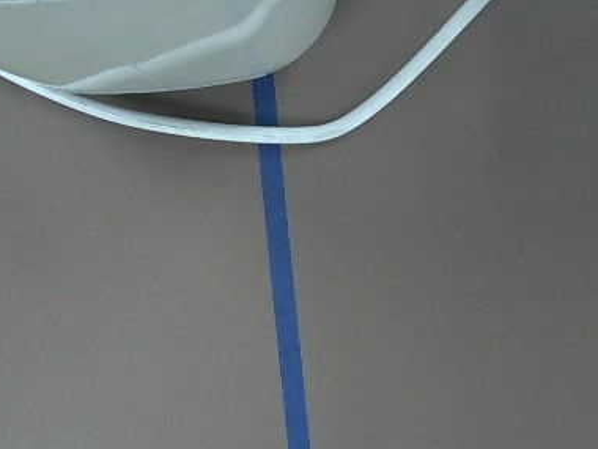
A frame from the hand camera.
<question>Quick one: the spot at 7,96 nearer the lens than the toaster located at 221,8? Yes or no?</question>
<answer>no</answer>
